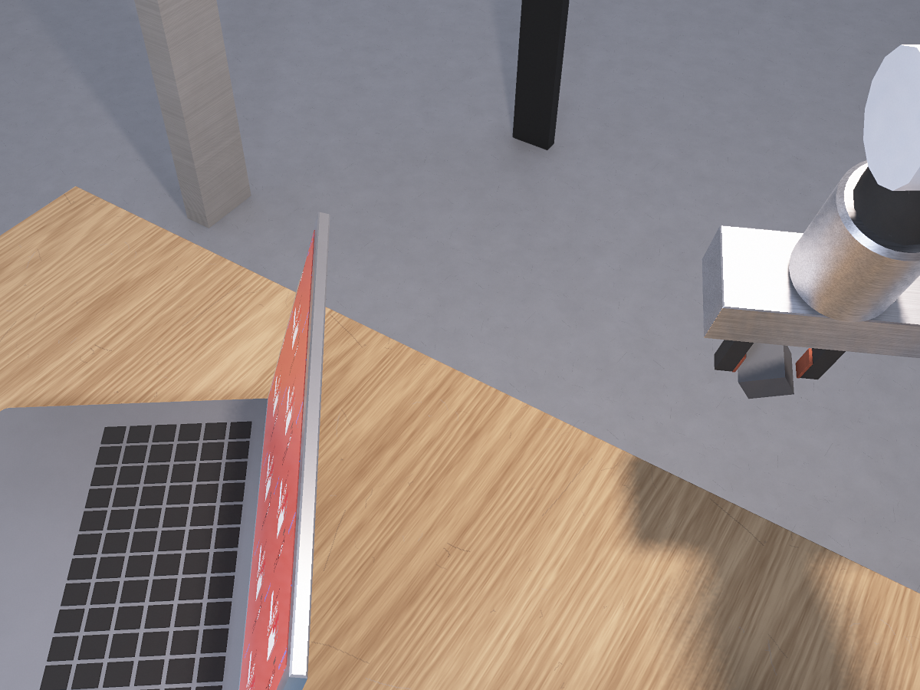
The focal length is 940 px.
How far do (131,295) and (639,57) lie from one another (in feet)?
7.88

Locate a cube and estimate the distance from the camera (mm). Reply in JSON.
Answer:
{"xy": [767, 371], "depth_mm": 656}

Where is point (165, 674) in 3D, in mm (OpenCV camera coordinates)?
(-183, 205, 587)

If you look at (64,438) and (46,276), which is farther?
(46,276)

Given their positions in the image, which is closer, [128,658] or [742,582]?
[128,658]

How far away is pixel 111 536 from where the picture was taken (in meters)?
0.65

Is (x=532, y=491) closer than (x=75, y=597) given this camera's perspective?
No

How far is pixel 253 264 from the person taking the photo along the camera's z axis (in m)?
2.23

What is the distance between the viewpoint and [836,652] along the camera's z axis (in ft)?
2.03

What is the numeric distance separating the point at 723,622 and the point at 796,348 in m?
1.55

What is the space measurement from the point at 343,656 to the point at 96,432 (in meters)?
0.27

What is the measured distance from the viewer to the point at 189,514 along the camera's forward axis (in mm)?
668

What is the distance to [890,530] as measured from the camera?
5.745ft

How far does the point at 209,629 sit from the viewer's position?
1.990ft

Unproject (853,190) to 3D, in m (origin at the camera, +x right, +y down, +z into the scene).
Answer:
(0.203, -0.080, 0.485)

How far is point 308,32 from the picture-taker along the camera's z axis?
2.98 metres

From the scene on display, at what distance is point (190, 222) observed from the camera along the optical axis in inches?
91.66

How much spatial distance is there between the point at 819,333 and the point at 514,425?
0.26 metres
